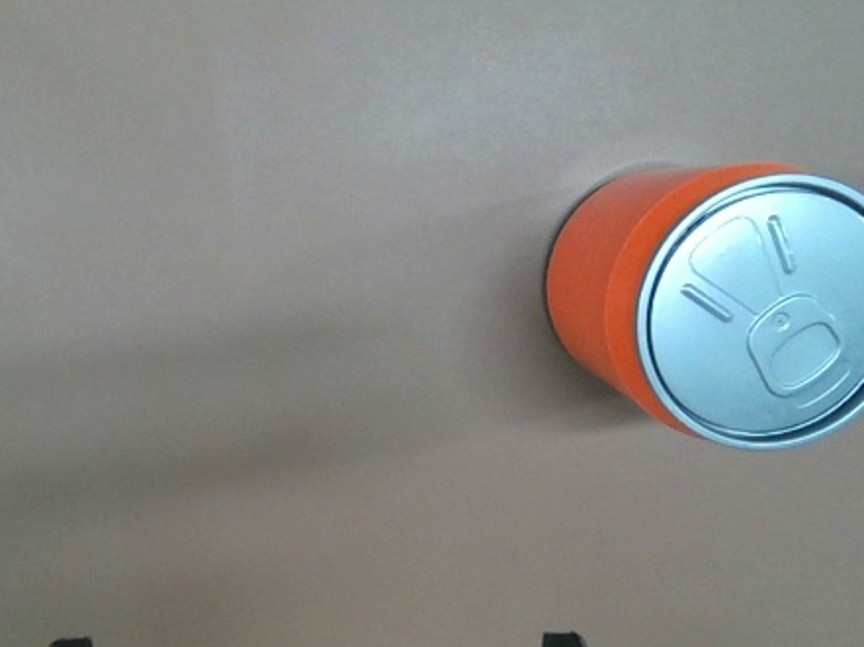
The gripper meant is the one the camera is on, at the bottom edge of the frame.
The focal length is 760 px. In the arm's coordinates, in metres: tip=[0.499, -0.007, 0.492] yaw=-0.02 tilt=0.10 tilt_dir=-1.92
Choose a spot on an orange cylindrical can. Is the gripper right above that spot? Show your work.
Orange cylindrical can: pixel (741, 298)
Spot straight below the gripper: (371, 316)
Offset right in the picture ≈ 0.219 m
Offset up in the picture ≈ 0.039 m
Picture right, in the arm's axes = (cos(yaw), sin(yaw)) = (cos(-0.02), sin(-0.02)) = (1.000, -0.020)
Picture up, in the arm's axes = (-sin(yaw), cos(yaw)) = (0.020, 1.000)
Move = offset right · picture right + offset up · picture up = 0.219 · (1.000, -0.020) + 0.039 · (0.020, 1.000) = (0.220, 0.035) m
Target = tip + move = (0.499, -0.007) + (0.220, 0.035) = (0.719, 0.028) m
Distance to move = √(0.220² + 0.035²) = 0.223 m
Lined up (within 0.02 m)? 0.223 ≥ 0.02, so no
